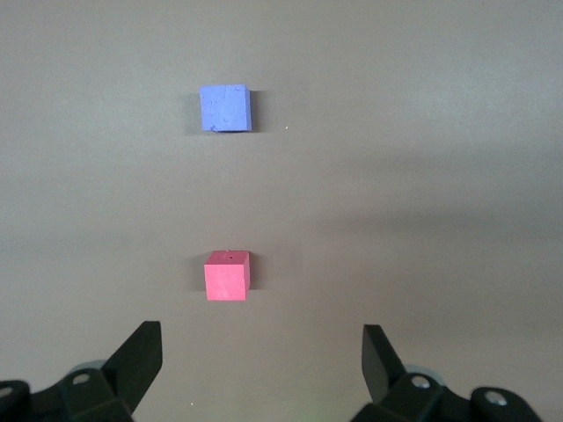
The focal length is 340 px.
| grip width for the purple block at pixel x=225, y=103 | 66 mm |
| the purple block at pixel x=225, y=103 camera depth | 454 mm |
